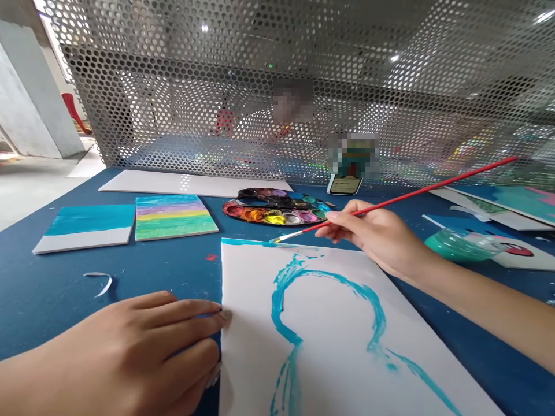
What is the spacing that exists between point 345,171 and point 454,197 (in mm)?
333

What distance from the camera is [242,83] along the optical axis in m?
5.705

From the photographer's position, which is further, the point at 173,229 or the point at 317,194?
the point at 317,194

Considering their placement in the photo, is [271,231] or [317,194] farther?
[317,194]

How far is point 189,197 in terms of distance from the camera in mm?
327

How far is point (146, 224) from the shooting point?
0.231 metres

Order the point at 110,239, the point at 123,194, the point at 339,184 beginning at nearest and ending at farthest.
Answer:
the point at 110,239
the point at 123,194
the point at 339,184

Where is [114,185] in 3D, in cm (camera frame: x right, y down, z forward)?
(-32.4, -6.3, 31.1)

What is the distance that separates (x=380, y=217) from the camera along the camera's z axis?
234 millimetres

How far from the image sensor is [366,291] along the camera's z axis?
23.9cm

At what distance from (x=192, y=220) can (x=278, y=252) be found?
14.2cm

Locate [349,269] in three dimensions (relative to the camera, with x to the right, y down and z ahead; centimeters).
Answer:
(8.7, 10.2, 26.4)

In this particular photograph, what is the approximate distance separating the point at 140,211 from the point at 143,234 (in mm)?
71

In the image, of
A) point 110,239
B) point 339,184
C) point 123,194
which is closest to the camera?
point 110,239

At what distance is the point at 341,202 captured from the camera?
0.519m

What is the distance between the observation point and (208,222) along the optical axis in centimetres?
27.4

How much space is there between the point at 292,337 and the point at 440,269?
14.9cm

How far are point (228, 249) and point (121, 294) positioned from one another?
0.127 m

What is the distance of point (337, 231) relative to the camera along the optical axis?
263 millimetres

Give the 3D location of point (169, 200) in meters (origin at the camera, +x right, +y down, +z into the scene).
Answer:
(-0.193, -0.018, 0.302)

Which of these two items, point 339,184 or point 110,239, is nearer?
point 110,239

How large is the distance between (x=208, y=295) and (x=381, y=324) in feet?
0.553

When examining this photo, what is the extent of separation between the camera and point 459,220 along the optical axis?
511 millimetres
